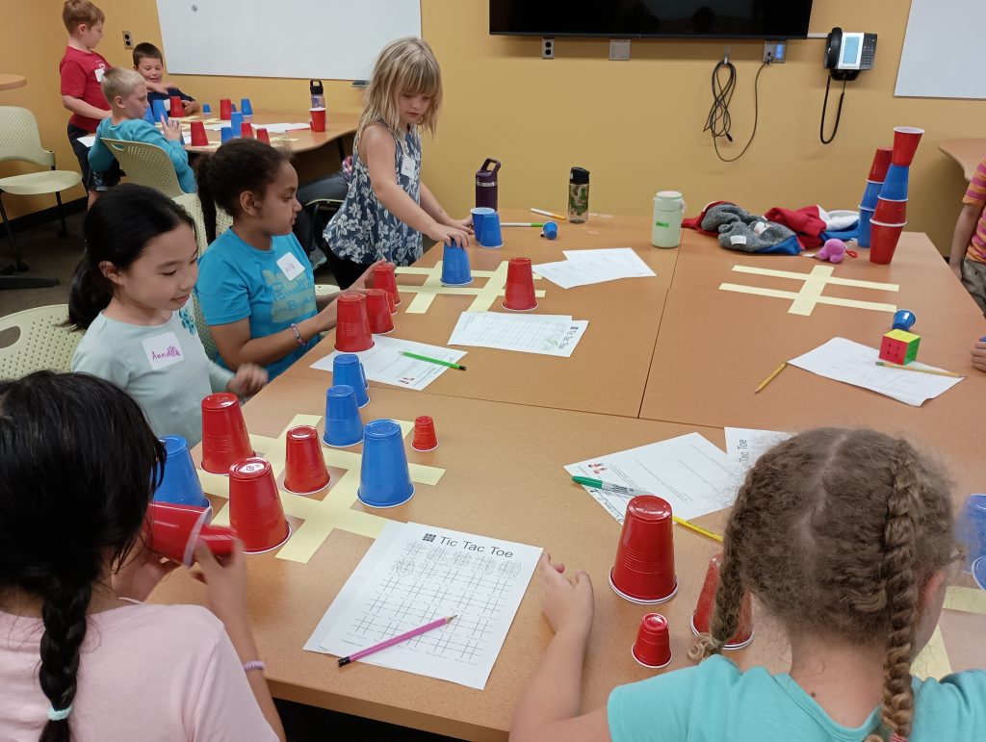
### Could you tell me how far apart the yellow pencil at (920,370) and the blue plastic cup at (383,466) really are (m)? Round it. Number only.
1.0

### what depth is the spot at (389,368) at
(Unit: m) Round it. Number only.
1.8

### What's the depth to the pink pencil at (396,641) (m)? Round it. Number only.
1.2

### Farther one, the yellow pencil at (920,370) or the blue plastic cup at (383,466)?
yellow pencil

### Which is farther out, the spot at (183,392) or the red plastic cup at (646,552)?
spot at (183,392)

### Depth to the spot at (846,444), please. (Unit: m) Round it. Number only.
1.0

### Check: the spot at (775,493) nearer than 0.8 metres to camera? True or false?
false

